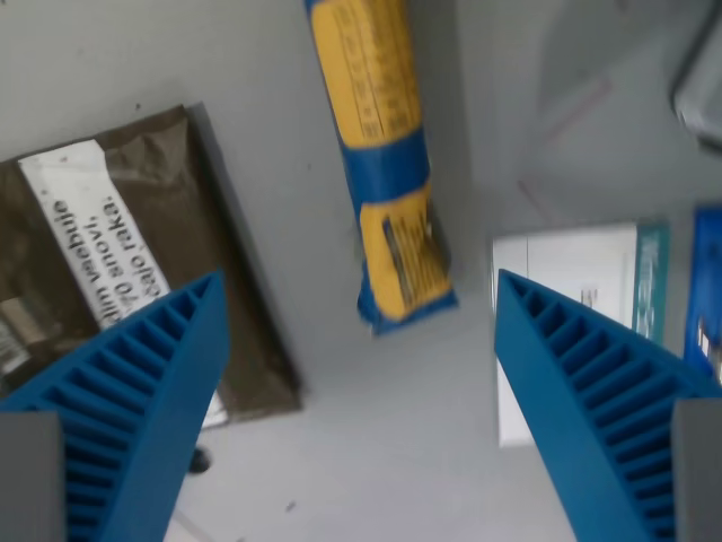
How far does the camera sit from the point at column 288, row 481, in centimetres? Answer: Looks like 34.5 cm.
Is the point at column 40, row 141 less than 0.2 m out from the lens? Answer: No.
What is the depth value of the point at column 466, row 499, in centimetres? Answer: I'd estimate 34.6 cm.
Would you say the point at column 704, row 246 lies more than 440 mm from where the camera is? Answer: No.
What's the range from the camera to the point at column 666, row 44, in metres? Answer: 0.259 m, roughly.
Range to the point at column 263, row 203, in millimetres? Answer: Maybe 288 mm.
